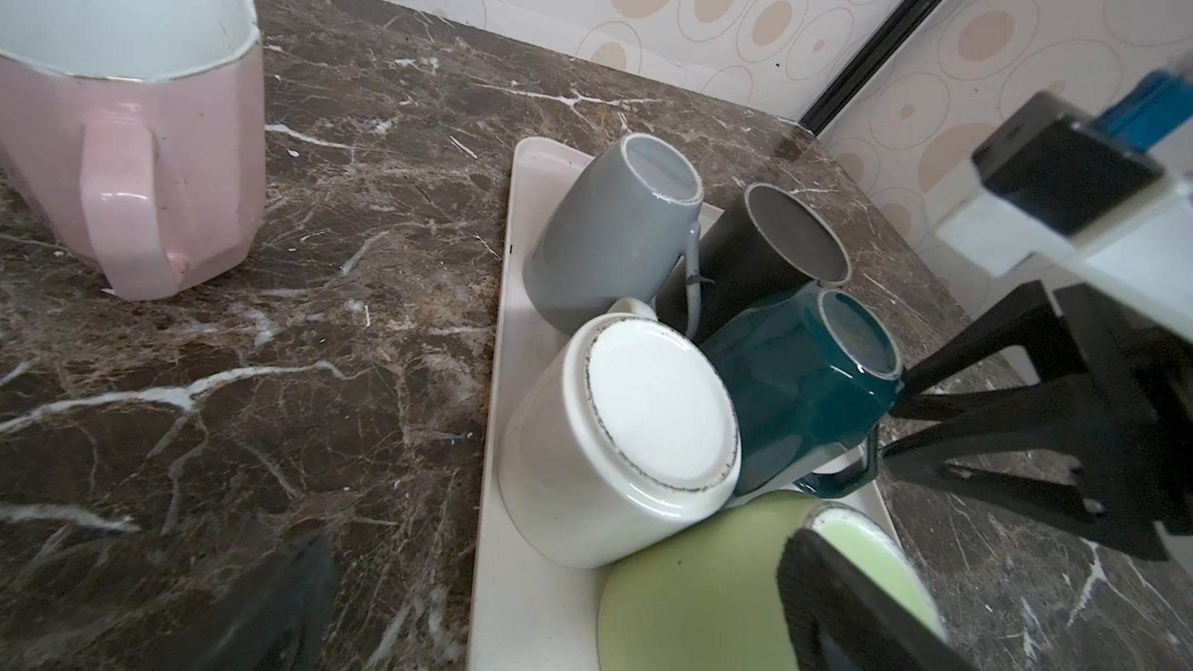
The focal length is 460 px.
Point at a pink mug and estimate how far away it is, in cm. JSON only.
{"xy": [91, 33], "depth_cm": 17.2}
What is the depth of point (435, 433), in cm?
22.3
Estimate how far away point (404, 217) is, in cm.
29.2
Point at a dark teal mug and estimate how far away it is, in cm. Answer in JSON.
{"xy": [803, 355], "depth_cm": 20.6}
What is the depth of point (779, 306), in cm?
22.3
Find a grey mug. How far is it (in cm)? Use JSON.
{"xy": [621, 230], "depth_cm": 23.8}
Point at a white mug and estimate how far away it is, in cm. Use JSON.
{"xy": [621, 446], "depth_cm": 16.0}
